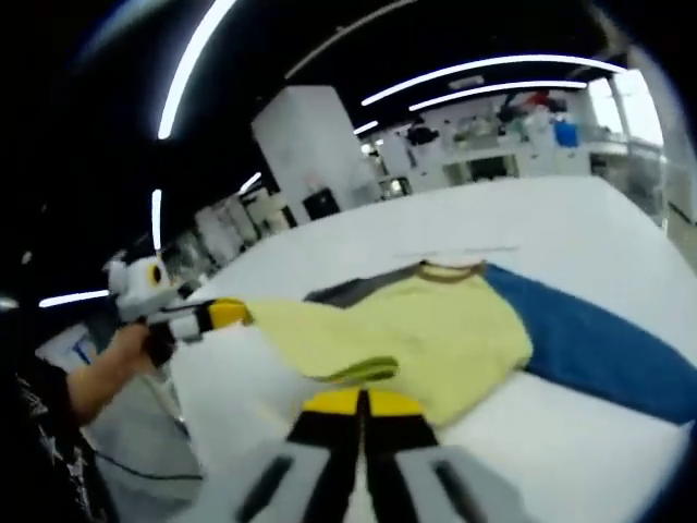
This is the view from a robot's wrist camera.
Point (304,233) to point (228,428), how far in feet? approximately 3.8 ft
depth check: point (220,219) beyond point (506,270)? yes
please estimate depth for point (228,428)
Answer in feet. approximately 0.8 ft
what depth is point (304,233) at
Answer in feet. approximately 4.2 ft
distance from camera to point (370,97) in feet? approximately 12.4 ft
